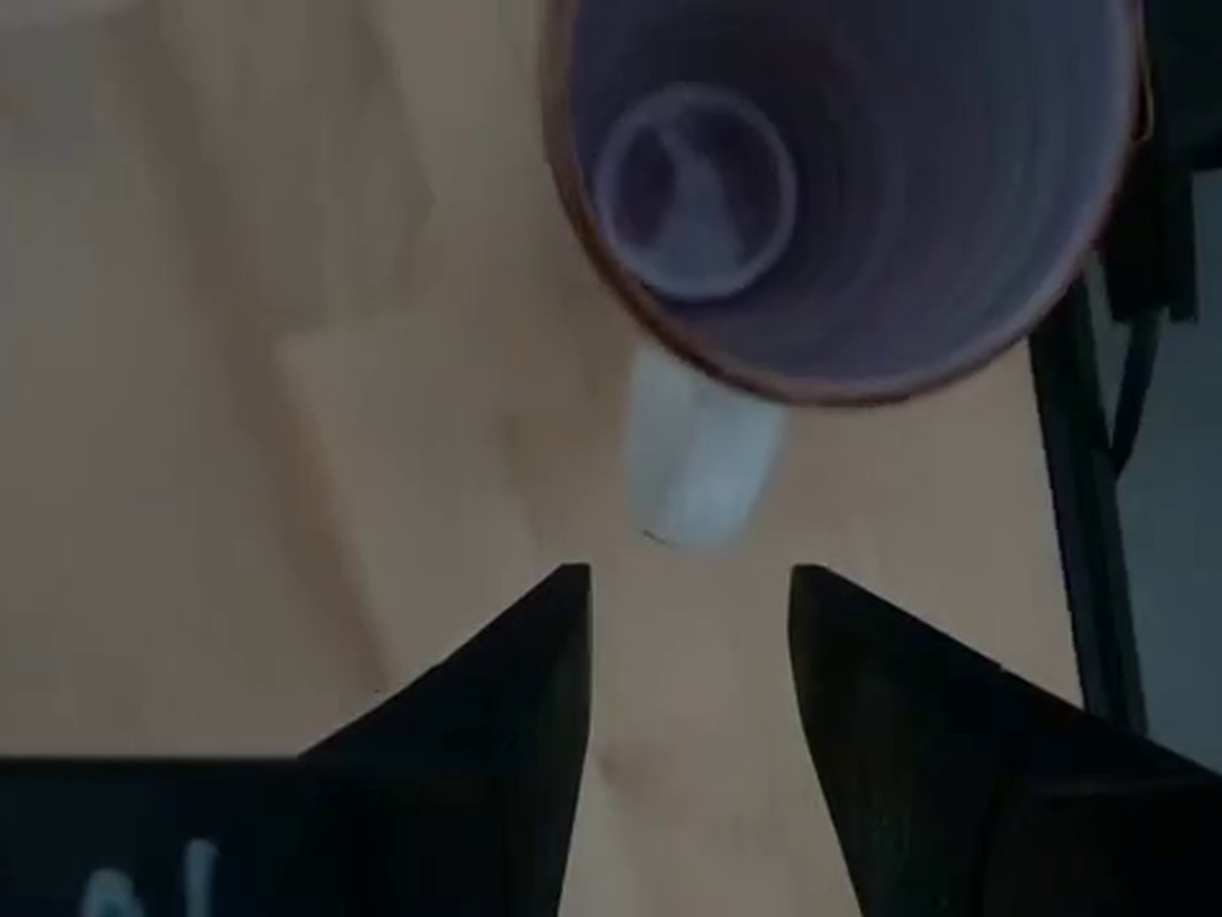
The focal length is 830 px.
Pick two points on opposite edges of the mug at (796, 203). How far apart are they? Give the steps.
True span: about 8.2 cm
Edges: (563, 203), (1108, 203)
Apparent span = 1108 - 563 = 545 px
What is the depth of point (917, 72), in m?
0.149
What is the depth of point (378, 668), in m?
0.221
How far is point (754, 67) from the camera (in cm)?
18.7
